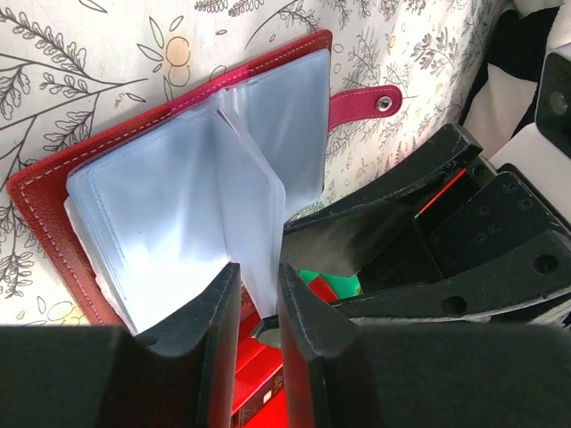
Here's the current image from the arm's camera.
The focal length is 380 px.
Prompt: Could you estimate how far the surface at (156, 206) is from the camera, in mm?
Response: about 147 mm

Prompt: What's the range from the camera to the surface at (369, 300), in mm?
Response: about 156 mm

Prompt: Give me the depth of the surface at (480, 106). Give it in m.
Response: about 0.438 m

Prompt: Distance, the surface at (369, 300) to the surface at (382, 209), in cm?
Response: about 5.3 cm

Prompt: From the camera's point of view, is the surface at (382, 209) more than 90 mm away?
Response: yes

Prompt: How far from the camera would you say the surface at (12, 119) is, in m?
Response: about 0.102 m

